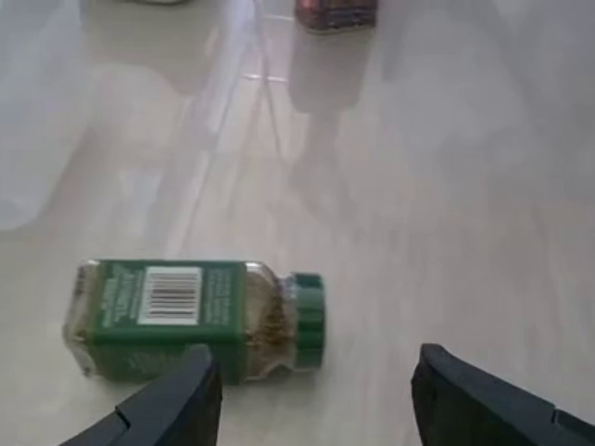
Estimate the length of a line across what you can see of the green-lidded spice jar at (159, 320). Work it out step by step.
True size ≈ 10.5 cm
Edge pixels: (67, 318), (323, 324)
Size in pixels = √((323 − 67)² + (324 − 318)²) = 256 px
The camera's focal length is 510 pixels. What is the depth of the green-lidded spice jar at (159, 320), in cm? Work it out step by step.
Depth = focal length × true size ÷ size in pixels = 510 × 10.5 ÷ 256 = 20.9 cm
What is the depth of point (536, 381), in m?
0.242
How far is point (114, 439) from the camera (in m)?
0.065
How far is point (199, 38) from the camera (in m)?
0.402
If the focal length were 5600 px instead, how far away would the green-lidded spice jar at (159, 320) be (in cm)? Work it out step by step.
Depth = focal length × true size ÷ size in pixels = 5600 × 10.5 ÷ 256 = 229.7 cm
